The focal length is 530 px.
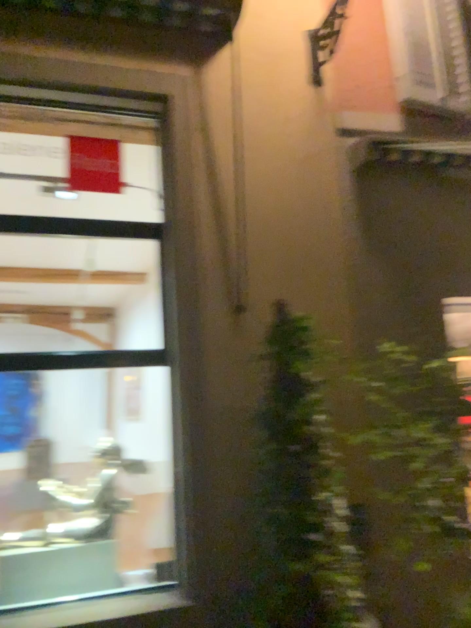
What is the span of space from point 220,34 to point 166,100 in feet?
1.97

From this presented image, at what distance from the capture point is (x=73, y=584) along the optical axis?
10.2 ft

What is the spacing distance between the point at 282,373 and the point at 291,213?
1140 mm

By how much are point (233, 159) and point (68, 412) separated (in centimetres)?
192

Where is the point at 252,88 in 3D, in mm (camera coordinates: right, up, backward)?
(130, 1554, -3744)

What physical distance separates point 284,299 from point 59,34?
221cm

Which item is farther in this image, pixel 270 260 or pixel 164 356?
pixel 270 260

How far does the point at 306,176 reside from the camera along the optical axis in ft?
12.0

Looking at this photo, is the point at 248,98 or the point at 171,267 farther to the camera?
the point at 248,98

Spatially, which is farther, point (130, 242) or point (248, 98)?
point (248, 98)

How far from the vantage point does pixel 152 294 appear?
128 inches

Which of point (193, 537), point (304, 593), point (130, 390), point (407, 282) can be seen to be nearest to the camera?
point (304, 593)

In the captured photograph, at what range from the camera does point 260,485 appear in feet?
9.16

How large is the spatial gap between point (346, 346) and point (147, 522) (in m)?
1.69

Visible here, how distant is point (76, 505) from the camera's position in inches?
121

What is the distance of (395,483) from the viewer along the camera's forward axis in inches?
128

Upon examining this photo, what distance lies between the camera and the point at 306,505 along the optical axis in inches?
111

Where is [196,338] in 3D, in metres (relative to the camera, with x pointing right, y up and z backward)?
(-0.24, -0.19, -3.28)

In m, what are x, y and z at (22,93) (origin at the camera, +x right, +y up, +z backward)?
(-1.32, 1.33, -3.28)

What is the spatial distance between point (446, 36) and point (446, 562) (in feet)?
11.9

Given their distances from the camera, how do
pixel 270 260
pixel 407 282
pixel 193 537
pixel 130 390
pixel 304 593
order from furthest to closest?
1. pixel 407 282
2. pixel 270 260
3. pixel 130 390
4. pixel 193 537
5. pixel 304 593

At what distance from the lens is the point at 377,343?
11.9ft

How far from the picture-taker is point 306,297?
3.45 metres
